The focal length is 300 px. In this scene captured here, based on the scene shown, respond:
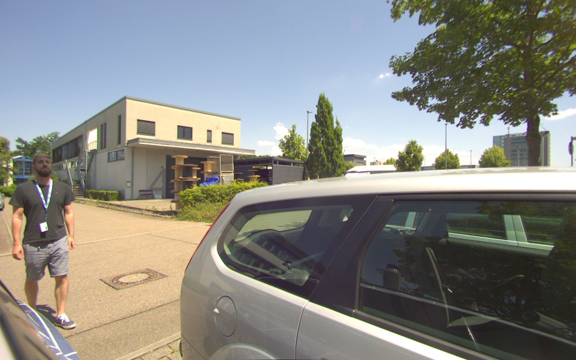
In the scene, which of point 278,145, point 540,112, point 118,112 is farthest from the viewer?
point 278,145

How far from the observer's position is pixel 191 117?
31.1 meters

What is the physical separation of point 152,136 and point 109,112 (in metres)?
6.38

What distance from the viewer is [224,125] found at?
111 ft

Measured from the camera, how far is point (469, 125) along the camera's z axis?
10643 millimetres

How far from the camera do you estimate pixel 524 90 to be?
23.8 ft

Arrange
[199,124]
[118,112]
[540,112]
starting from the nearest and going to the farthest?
[540,112] < [118,112] < [199,124]

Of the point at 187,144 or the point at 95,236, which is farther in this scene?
the point at 187,144

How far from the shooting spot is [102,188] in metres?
31.9

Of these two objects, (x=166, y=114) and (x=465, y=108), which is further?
(x=166, y=114)

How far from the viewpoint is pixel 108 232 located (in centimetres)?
948

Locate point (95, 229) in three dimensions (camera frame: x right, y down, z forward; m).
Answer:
(-6.65, 1.72, 10.60)

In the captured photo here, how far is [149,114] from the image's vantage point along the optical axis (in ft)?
92.6

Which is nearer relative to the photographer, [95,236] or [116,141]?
[95,236]

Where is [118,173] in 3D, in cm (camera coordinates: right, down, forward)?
(-1544, -47, 2801)

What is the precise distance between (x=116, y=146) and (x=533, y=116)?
30621 millimetres

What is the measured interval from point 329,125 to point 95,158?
26695 millimetres

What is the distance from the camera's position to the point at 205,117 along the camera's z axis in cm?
3223

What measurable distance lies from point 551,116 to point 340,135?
17.8 m

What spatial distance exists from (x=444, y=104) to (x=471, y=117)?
105cm

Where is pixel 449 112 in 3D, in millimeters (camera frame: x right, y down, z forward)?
(5724, -2218, 10295)

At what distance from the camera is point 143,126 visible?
2788 cm

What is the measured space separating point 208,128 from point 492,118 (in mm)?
27424
